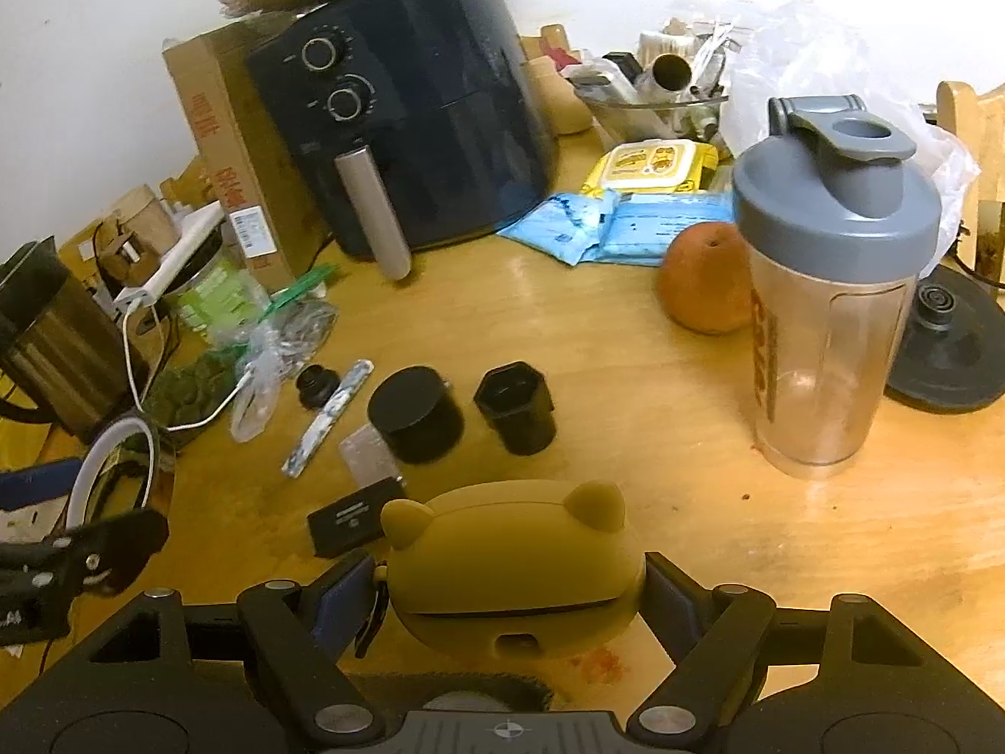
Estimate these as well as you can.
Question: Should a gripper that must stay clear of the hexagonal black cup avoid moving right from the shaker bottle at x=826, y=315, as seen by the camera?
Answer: no

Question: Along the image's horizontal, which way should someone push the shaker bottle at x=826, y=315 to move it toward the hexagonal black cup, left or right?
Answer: left

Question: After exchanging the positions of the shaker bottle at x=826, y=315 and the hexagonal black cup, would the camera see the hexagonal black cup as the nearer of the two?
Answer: yes

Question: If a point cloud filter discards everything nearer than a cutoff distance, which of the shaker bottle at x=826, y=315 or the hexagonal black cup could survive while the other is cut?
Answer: the hexagonal black cup

